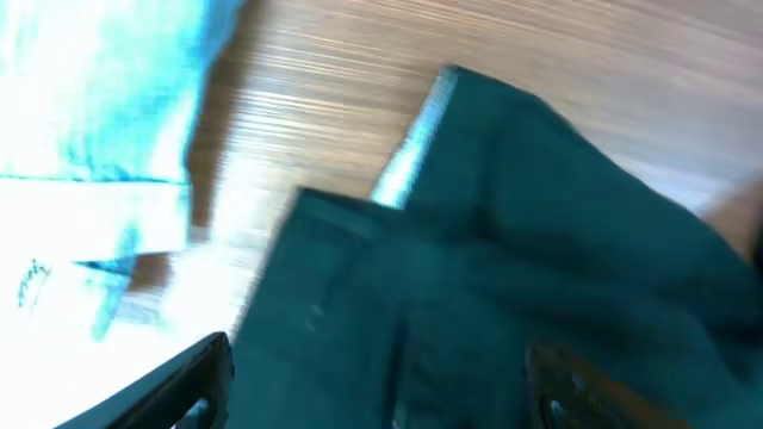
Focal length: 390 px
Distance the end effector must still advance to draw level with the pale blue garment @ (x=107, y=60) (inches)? 4.0 inches.
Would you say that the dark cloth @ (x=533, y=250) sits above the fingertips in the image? Yes.
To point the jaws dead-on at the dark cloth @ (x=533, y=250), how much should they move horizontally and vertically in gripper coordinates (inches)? Right: 3.8 inches and down: 2.2 inches.
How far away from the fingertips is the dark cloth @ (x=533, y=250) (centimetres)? 17.7 centimetres.
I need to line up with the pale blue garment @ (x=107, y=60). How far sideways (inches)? Left: 4.5 inches.
